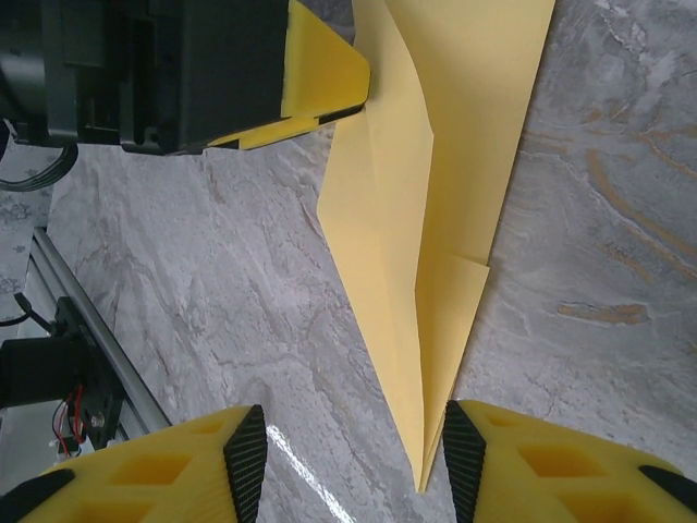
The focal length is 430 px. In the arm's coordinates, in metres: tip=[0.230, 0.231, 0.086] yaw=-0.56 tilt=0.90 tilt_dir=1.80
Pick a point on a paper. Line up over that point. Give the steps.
Paper: pixel (419, 168)
Where the gripper would land: (498, 383)
Error right in the picture ≈ -0.016 m
Error up in the picture ≈ 0.078 m
Picture right, in the arm's axes = (cos(yaw), sin(yaw)) = (cos(-0.56), sin(-0.56)) = (0.847, -0.531)
Picture up, in the arm's axes = (-sin(yaw), cos(yaw)) = (0.531, 0.847)
Move = error right * picture right + error up * picture up = -0.016 * (0.847, -0.531) + 0.078 * (0.531, 0.847) = (0.028, 0.075) m
New position = tip + move = (0.230, 0.231) + (0.028, 0.075) = (0.258, 0.306) m
Distance to move = sqrt(0.028^2 + 0.075^2) = 0.080 m
Lined up to begin with (within 0.02 m)? 0.080 >= 0.02, so no
